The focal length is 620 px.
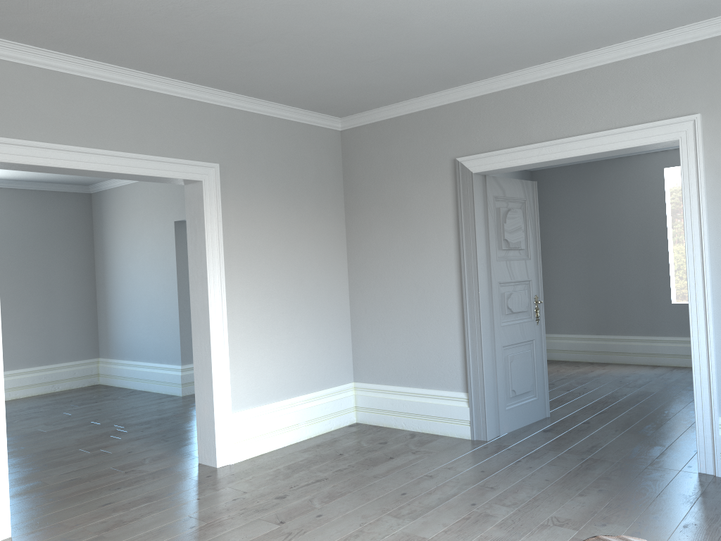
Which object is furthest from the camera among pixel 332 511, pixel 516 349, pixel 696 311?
pixel 516 349

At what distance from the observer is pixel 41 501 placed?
13.0 feet

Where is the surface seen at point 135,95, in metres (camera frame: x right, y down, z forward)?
(-1.49, -1.13, 4.15)

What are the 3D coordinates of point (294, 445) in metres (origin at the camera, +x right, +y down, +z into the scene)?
(-0.52, 1.42, 4.97)

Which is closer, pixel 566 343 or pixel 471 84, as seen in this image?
pixel 471 84

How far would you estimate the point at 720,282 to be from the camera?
378 centimetres

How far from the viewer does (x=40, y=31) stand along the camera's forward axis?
11.1 ft

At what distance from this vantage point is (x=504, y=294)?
200 inches

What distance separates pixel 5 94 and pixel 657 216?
7098 millimetres

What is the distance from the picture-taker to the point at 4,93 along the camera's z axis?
11.6 feet

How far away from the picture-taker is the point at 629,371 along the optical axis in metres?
7.44

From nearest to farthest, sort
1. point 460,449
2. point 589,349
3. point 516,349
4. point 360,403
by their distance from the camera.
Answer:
point 460,449 < point 516,349 < point 360,403 < point 589,349

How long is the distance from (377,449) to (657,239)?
196 inches

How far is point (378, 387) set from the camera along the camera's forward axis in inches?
216

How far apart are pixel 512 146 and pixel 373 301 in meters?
1.80

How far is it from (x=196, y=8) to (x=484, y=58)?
194 cm

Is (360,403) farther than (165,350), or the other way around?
(165,350)

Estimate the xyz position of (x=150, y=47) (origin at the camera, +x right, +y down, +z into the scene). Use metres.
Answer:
(-1.24, -1.29, 3.69)

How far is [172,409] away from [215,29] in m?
4.40

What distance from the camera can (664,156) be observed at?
7.68 metres

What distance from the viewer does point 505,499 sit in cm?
359

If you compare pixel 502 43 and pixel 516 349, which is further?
pixel 516 349

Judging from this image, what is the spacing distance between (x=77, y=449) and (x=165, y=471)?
1.21 meters
